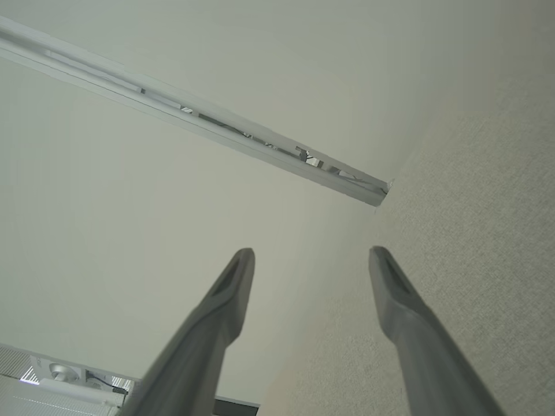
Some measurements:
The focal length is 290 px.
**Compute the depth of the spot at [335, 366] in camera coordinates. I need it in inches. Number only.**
14.2

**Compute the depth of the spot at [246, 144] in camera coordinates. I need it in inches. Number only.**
28.4

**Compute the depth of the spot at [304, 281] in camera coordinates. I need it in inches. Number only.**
33.6

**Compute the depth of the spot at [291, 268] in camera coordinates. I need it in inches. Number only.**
33.0

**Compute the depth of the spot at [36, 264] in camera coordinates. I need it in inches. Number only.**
34.3

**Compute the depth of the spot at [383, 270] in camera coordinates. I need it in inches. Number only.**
3.5

